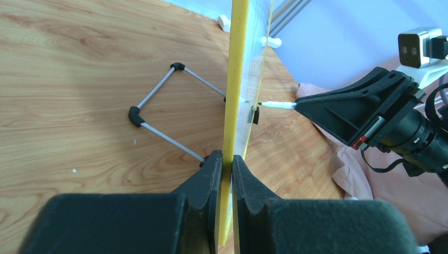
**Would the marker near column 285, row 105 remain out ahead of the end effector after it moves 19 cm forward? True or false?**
false

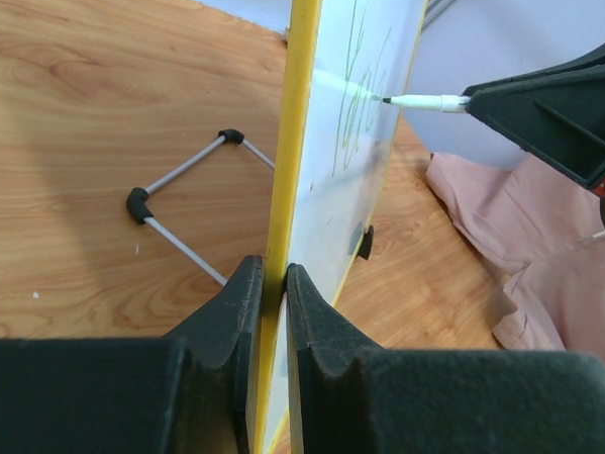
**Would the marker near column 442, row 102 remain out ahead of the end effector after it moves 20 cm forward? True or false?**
false

